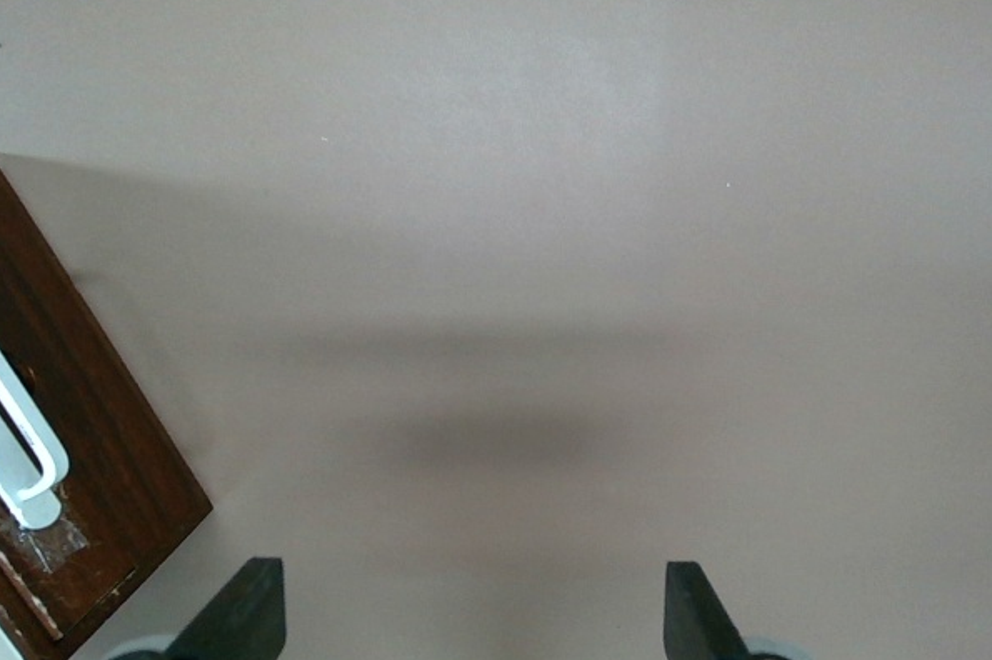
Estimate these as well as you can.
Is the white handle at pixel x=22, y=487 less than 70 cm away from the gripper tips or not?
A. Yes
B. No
A
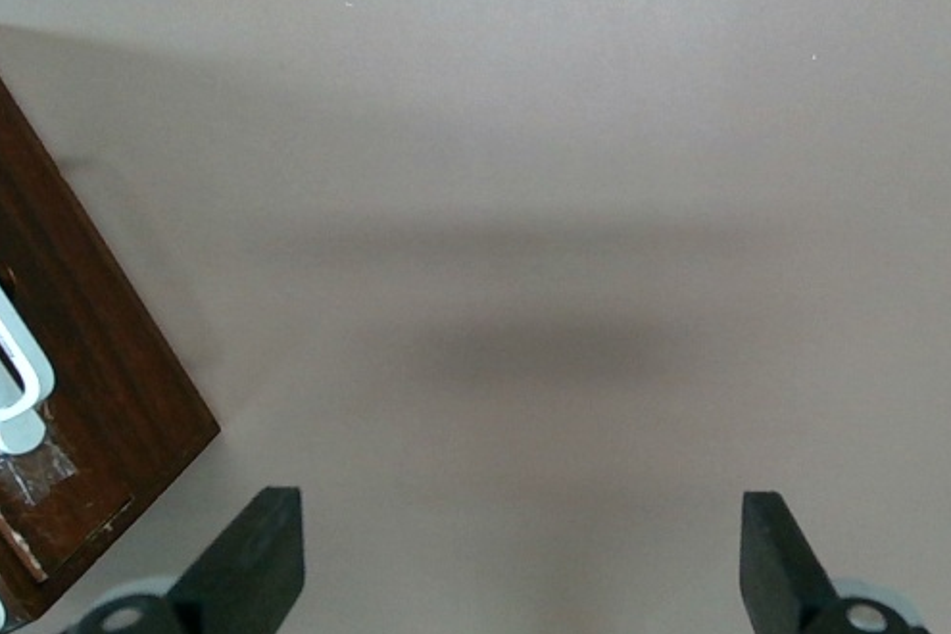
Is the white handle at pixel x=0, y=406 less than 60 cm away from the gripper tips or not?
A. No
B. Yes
B
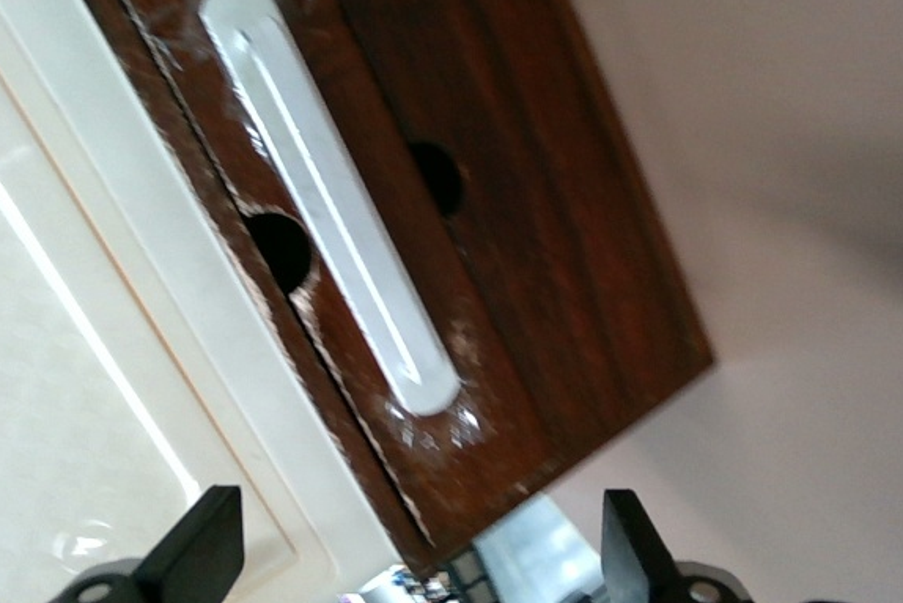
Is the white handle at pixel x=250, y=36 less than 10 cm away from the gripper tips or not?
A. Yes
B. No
B
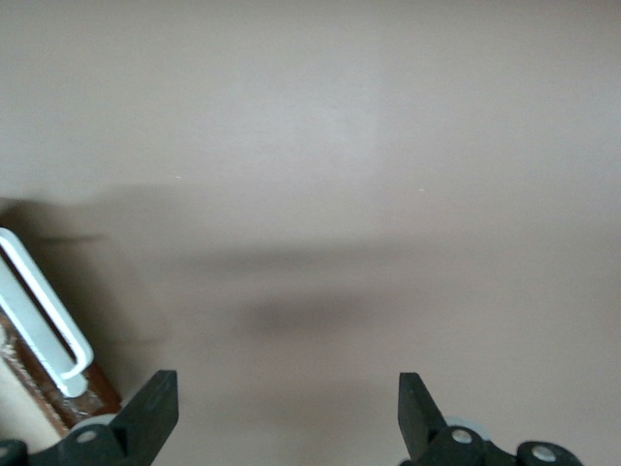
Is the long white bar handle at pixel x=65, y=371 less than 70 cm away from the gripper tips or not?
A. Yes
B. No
A
